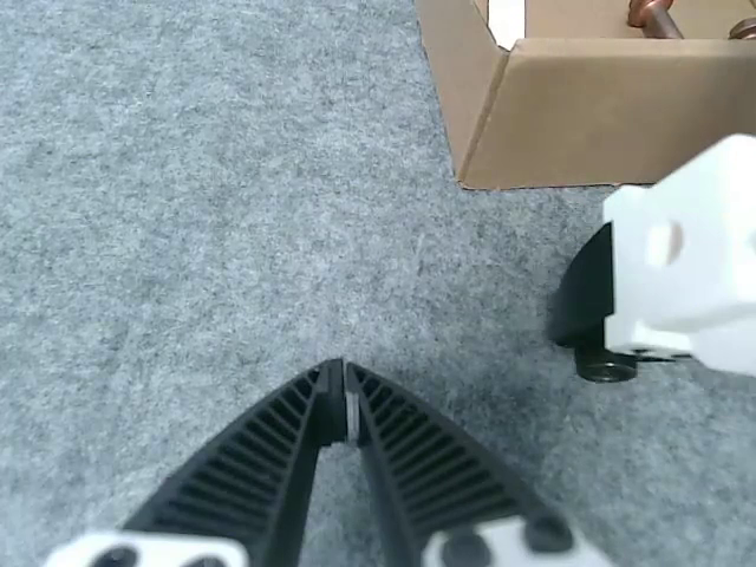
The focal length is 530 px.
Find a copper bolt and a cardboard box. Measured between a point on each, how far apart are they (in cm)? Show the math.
Copper bolt: pixel (642, 18), depth ≈ 26.1 cm
Cardboard box: pixel (584, 103), depth ≈ 17.8 cm
Difference across the image ≈ 9.2 cm
Depth difference = 26.1 − 17.8 = 8.3 cm
Straight-line distance = √(difference across the image² + depth difference²) = √(9.2² + 8.3²) = 12.4 cm
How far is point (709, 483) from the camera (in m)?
0.173
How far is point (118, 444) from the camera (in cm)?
16.1
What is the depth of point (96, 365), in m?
0.171
